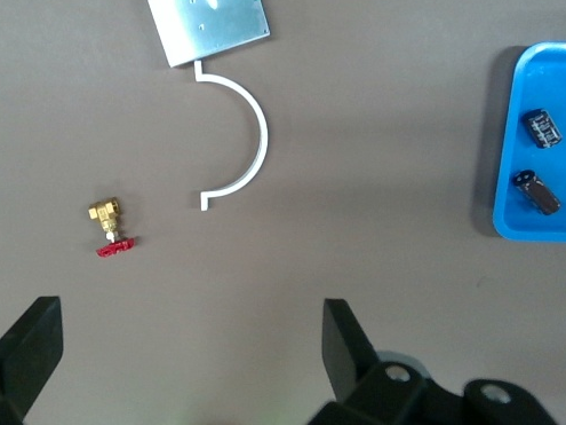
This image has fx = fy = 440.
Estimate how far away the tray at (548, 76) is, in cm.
58.8
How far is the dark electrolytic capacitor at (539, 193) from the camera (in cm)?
58.4
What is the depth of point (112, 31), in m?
0.578
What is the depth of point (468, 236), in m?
0.630
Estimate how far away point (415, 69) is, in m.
0.588
